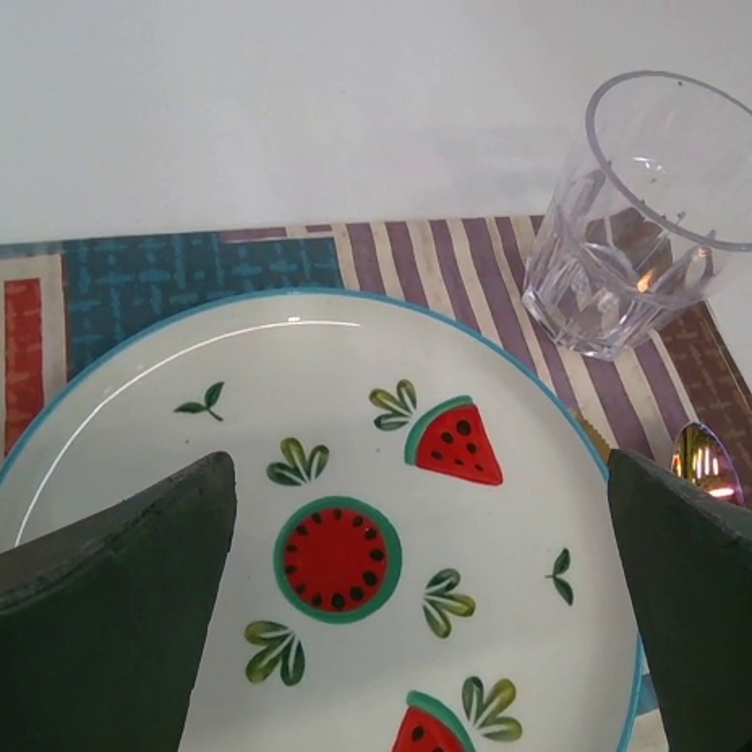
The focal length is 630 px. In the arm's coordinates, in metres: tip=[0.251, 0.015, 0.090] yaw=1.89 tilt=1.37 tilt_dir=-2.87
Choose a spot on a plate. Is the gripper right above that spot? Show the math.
Plate: at (422, 616)
Where the gripper would land: (378, 546)
Offset right in the picture ≈ 0.015 m
Offset up in the picture ≈ -0.023 m
Picture right, in the arm's axes = (cos(yaw), sin(yaw)) = (cos(1.89), sin(1.89)) = (-0.314, 0.949)
Picture up, in the arm's axes = (-sin(yaw), cos(yaw)) = (-0.949, -0.314)
Move = offset right · picture right + offset up · picture up = 0.015 · (-0.314, 0.949) + (-0.023) · (-0.949, -0.314) = (0.017, 0.021) m
Target = tip + move = (0.251, 0.015) + (0.017, 0.021) = (0.268, 0.036) m
Length of the move = √(0.017² + 0.021²) = 0.027 m
Lined up (within 0.02 m)? 0.027 ≥ 0.02, so no
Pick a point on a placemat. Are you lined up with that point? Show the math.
Placemat: at (5, 320)
Where the gripper would land: (378, 546)
Offset right in the picture ≈ -0.139 m
Offset up in the picture ≈ 0.076 m
Picture right, in the arm's axes = (cos(yaw), sin(yaw)) = (cos(1.89), sin(1.89)) = (-0.314, 0.949)
Picture up, in the arm's axes = (-sin(yaw), cos(yaw)) = (-0.949, -0.314)
Move = offset right · picture right + offset up · picture up = -0.139 · (-0.314, 0.949) + 0.076 · (-0.949, -0.314) = (-0.028, -0.156) m
Target = tip + move = (0.251, 0.015) + (-0.028, -0.156) = (0.223, -0.141) m
Length of the move = √((-0.028)² + (-0.156)²) = 0.158 m
Lined up (within 0.02 m)? 0.158 ≥ 0.02, so no
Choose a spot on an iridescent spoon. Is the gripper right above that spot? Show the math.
Iridescent spoon: at (704, 462)
Where the gripper would land: (378, 546)
Offset right in the picture ≈ 0.124 m
Offset up in the picture ≈ 0.035 m
Picture right, in the arm's axes = (cos(yaw), sin(yaw)) = (cos(1.89), sin(1.89)) = (-0.314, 0.949)
Picture up, in the arm's axes = (-sin(yaw), cos(yaw)) = (-0.949, -0.314)
Move = offset right · picture right + offset up · picture up = 0.124 · (-0.314, 0.949) + 0.035 · (-0.949, -0.314) = (-0.072, 0.107) m
Target = tip + move = (0.251, 0.015) + (-0.072, 0.107) = (0.179, 0.122) m
Length of the move = √((-0.072)² + 0.107²) = 0.129 m
Lined up (within 0.02 m)? 0.129 ≥ 0.02, so no
